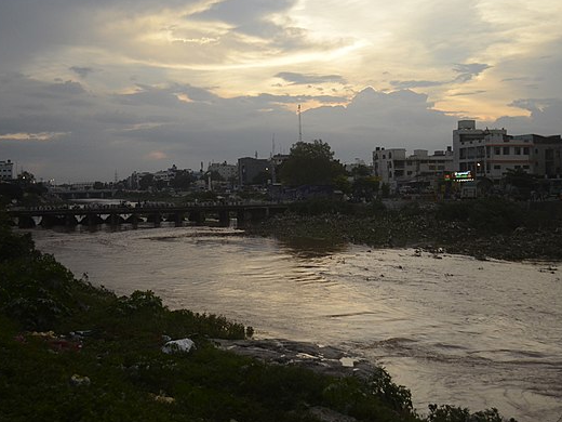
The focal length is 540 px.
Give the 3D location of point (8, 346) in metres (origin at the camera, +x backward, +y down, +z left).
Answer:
(-9.25, 2.37, 4.76)

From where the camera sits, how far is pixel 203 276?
29.9 m

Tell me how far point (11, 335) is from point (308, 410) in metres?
6.03

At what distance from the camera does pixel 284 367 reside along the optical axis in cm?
1046

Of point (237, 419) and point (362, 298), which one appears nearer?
point (237, 419)

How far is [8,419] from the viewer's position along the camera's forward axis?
6.42 meters

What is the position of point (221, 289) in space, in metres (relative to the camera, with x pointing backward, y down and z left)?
(-25.66, 3.70, 2.86)

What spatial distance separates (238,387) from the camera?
30.8ft

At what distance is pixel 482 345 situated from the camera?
652 inches

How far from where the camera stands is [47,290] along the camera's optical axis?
50.3 ft

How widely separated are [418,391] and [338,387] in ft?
12.8

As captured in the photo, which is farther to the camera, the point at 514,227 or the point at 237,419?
the point at 514,227

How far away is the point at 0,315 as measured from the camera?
1265 cm

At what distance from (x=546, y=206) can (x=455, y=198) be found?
57.1ft

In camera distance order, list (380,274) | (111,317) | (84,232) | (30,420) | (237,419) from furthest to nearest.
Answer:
(84,232), (380,274), (111,317), (237,419), (30,420)

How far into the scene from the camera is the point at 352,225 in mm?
58699

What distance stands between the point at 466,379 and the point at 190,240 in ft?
140

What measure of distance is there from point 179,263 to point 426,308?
18955mm

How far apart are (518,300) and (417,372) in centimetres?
1133

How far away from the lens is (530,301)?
75.2ft

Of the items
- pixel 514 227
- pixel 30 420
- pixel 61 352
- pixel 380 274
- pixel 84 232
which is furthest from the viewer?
pixel 84 232

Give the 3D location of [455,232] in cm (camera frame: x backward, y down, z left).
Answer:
(-4645, 174, -1447)

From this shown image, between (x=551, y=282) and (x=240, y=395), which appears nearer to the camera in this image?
(x=240, y=395)
